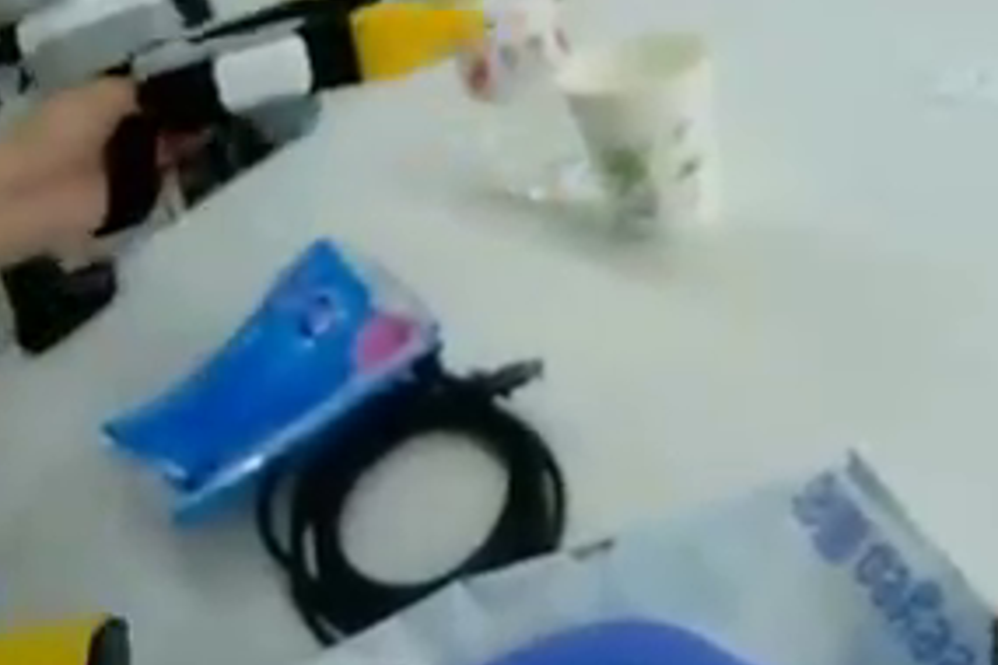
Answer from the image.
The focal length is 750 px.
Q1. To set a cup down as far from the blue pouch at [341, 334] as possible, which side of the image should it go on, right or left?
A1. right

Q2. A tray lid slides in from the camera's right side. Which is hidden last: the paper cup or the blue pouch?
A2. the blue pouch

